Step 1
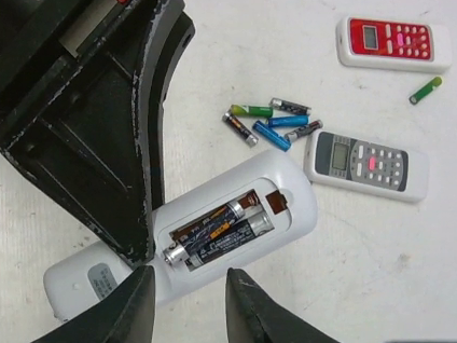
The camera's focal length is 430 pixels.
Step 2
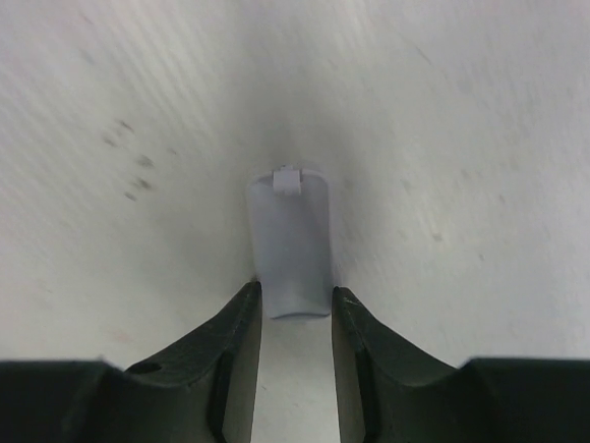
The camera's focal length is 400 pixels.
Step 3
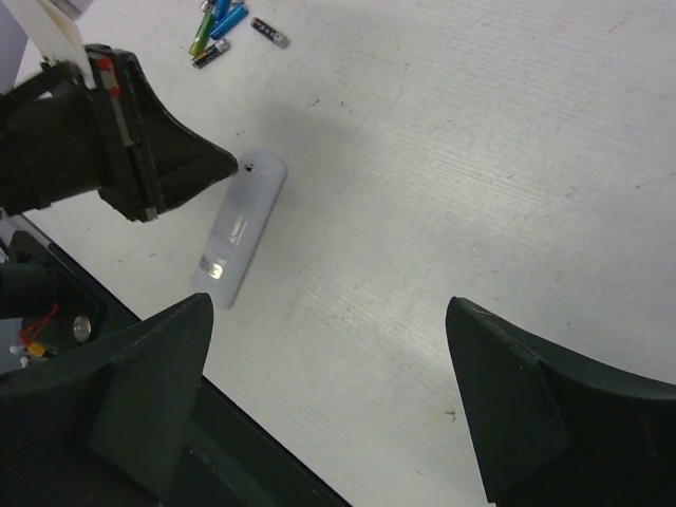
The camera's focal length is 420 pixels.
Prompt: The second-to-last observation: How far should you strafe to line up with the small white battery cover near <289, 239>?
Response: Estimate: 0.2 centimeters to the left.

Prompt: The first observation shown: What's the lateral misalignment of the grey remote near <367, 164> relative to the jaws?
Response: Approximately 17.6 centimeters to the right.

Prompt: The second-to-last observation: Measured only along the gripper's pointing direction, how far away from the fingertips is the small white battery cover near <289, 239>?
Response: 0.8 centimeters.

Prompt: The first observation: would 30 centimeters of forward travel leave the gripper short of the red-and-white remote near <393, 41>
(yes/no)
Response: yes

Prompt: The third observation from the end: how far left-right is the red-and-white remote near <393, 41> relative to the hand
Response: 21.8 centimeters to the right, roughly.

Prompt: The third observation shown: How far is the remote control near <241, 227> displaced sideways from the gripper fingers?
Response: Around 7.6 centimeters to the left.

